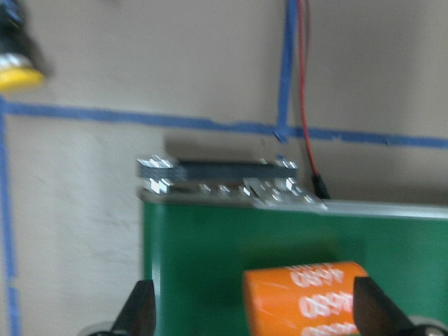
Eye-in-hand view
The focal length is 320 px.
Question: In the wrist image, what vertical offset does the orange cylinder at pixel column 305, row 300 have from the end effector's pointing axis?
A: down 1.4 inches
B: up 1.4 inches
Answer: A

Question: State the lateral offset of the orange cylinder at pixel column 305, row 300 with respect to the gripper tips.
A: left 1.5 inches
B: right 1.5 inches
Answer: B

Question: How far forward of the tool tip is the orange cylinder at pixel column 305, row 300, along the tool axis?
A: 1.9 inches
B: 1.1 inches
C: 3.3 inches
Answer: A

